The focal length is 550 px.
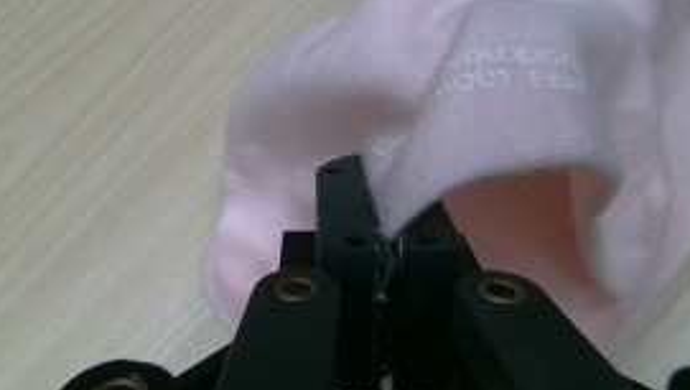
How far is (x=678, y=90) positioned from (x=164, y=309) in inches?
6.30

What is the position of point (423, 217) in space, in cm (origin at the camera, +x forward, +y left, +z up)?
(9.0, -1.3, -0.4)

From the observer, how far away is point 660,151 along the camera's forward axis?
11.8 cm

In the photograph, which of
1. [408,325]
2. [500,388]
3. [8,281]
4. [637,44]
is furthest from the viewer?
[8,281]

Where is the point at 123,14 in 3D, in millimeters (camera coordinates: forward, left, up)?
(209, 86, 70)

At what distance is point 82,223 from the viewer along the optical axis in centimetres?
17.9

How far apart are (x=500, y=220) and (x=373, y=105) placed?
0.044 m

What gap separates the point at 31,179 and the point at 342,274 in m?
0.155

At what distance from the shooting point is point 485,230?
0.426ft

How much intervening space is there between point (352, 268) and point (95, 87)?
15.8cm

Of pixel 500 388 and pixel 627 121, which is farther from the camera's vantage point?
pixel 627 121

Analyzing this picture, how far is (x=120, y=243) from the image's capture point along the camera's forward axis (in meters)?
0.174

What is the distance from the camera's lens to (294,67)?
11.2 centimetres

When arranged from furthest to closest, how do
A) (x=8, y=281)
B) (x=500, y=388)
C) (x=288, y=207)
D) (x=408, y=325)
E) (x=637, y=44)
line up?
(x=8, y=281) > (x=288, y=207) > (x=637, y=44) > (x=408, y=325) > (x=500, y=388)

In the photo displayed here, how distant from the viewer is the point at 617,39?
3.91 inches

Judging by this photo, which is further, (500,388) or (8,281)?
(8,281)

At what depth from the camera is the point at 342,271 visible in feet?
0.265

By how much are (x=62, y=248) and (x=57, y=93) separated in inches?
2.45

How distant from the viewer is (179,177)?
178 mm

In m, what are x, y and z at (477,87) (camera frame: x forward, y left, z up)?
(0.088, -0.021, 0.017)

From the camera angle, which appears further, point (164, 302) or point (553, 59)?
point (164, 302)

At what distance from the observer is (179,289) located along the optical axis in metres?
0.165

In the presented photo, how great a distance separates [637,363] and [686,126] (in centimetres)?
6.6
